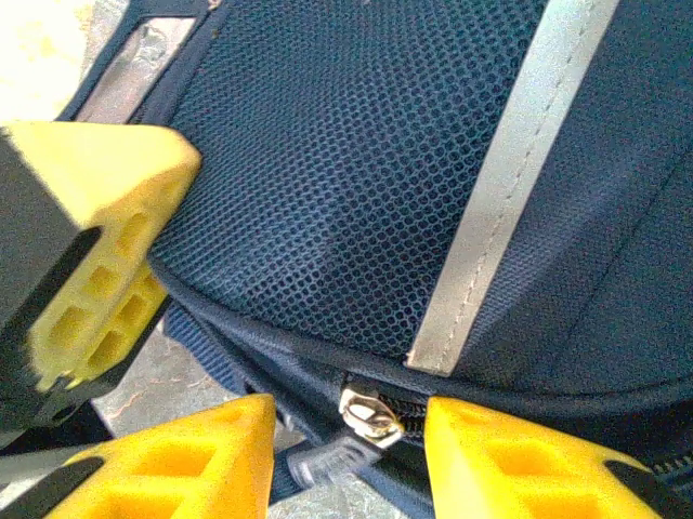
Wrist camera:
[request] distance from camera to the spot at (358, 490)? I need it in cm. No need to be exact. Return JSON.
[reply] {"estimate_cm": 23}
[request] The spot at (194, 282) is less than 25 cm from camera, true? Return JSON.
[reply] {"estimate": true}
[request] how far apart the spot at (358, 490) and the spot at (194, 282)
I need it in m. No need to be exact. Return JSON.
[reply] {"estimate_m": 0.17}
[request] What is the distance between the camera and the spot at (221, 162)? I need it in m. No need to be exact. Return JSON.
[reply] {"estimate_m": 0.11}
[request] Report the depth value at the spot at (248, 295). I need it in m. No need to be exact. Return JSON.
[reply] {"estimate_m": 0.10}
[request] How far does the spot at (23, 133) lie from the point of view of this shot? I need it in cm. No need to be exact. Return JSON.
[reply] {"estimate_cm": 9}
